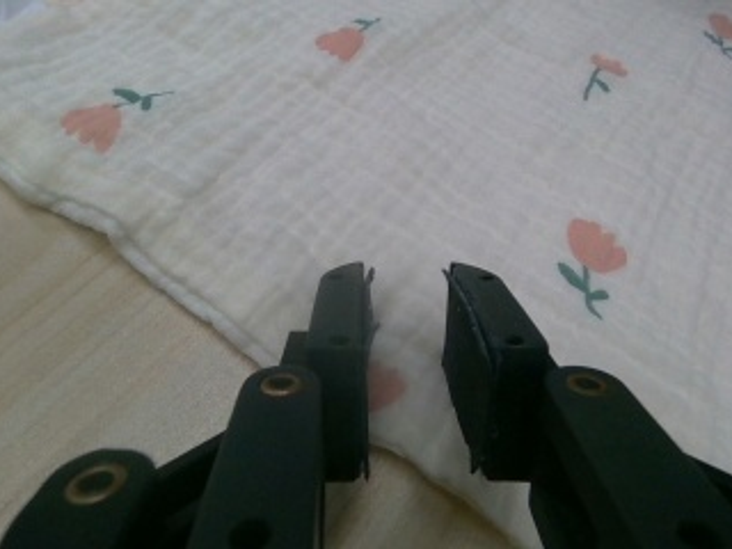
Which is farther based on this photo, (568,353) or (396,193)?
(396,193)

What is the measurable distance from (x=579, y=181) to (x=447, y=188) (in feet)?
0.159

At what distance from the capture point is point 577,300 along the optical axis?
4.98 inches

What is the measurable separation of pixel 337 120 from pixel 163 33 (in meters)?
0.064

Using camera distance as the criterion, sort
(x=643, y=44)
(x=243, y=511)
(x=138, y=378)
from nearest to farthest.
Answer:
1. (x=243, y=511)
2. (x=138, y=378)
3. (x=643, y=44)

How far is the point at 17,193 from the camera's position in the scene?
12.1cm

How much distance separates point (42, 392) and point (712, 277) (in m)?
0.181

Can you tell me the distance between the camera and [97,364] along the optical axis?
105 millimetres

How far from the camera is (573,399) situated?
0.065 m

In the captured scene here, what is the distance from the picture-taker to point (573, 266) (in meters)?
0.134

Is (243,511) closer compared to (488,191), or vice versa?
(243,511)

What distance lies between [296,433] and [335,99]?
0.408 ft

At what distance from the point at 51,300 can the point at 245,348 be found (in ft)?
0.147

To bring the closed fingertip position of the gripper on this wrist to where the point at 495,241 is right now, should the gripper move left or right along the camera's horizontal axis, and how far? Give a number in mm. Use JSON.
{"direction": "right", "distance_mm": 27}

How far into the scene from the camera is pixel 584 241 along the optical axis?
14.2 cm

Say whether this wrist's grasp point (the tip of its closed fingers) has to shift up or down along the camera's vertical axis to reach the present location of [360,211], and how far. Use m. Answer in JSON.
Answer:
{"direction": "up", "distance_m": 0.025}

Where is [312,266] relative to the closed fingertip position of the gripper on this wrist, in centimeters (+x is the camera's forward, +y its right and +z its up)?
(0.3, -2.1, 0.9)

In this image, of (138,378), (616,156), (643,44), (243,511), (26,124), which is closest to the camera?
(243,511)

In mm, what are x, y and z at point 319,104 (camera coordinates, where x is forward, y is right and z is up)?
(156, -15, 54)

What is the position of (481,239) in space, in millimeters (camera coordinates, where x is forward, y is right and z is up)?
(133, 31, 9)

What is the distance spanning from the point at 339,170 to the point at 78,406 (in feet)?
0.291

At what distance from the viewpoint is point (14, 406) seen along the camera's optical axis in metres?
0.098

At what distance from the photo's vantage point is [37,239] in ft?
0.380

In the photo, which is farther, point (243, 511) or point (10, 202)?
point (10, 202)

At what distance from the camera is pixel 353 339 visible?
74 millimetres

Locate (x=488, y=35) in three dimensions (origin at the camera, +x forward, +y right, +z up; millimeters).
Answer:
(191, 47, 92)

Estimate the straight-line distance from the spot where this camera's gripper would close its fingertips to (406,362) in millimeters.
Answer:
15
